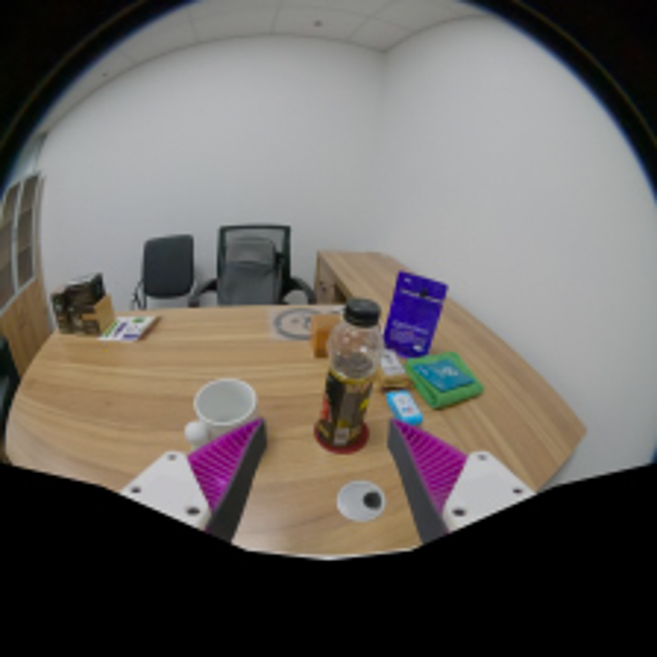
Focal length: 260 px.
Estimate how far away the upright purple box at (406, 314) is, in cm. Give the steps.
Actual size: about 10.7 cm
Endpoints: (391, 311), (434, 322)
Size in pixels = sqrt((434 - 391)^2 + (322 - 311)^2) = 44 px
Distance = focal length * actual size / size in pixels = 260 * 10.7 / 44 = 63.2 cm
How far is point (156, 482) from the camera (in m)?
0.064
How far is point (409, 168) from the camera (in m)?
1.255
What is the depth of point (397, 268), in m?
1.370
